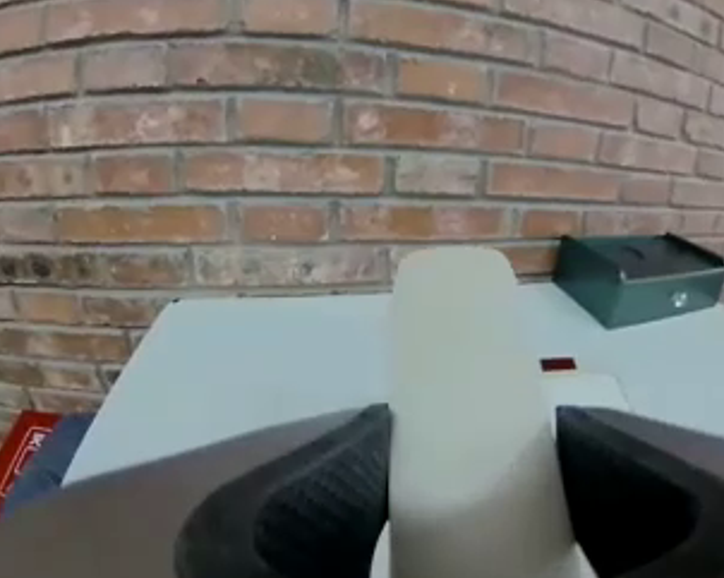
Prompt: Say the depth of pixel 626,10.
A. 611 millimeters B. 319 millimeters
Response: B

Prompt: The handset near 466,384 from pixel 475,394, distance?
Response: 4 millimeters

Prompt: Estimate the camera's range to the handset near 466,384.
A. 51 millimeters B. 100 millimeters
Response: B

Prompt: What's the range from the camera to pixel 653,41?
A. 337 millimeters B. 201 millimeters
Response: A

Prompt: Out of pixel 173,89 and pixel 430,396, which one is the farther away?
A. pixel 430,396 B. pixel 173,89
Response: B

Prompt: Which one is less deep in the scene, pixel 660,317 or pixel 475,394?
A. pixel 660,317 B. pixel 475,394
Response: B

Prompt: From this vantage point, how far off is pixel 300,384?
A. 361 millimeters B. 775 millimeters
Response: A

